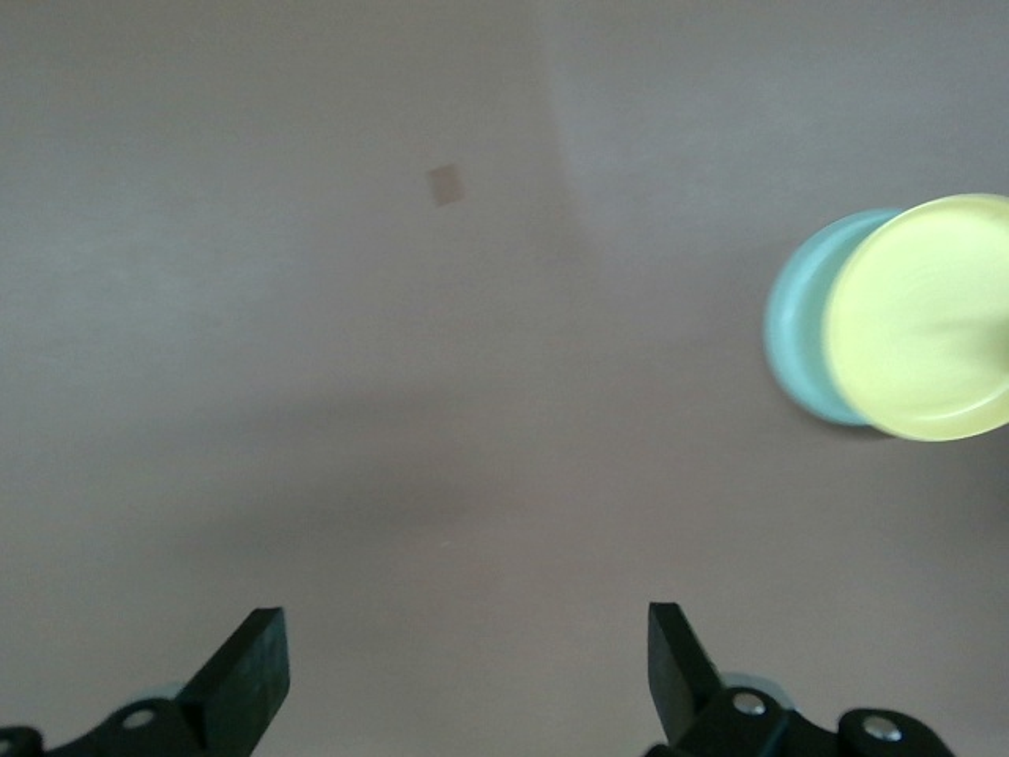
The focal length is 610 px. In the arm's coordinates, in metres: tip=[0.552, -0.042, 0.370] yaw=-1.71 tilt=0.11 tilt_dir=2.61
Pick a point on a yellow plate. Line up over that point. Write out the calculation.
Yellow plate: pixel (916, 322)
Where the gripper would land: (515, 374)
Gap right in the image ≈ 0.283 m
Gap up in the image ≈ 0.050 m
Image right, in the arm's axes = (cos(yaw), sin(yaw)) = (cos(-1.71), sin(-1.71)) = (-0.139, -0.990)
Image up, in the arm's axes = (-sin(yaw), cos(yaw)) = (0.990, -0.139)
Move = gap right × image right + gap up × image up = 0.283 × (-0.139, -0.990) + 0.050 × (0.990, -0.139) = (0.010, -0.287) m
Target = tip + move = (0.552, -0.042) + (0.010, -0.287) = (0.562, -0.329) m
Length of the move = √(0.010² + (-0.287)²) = 0.287 m
Lined up before the move (within 0.02 m)? 0.287 ≥ 0.02, so no
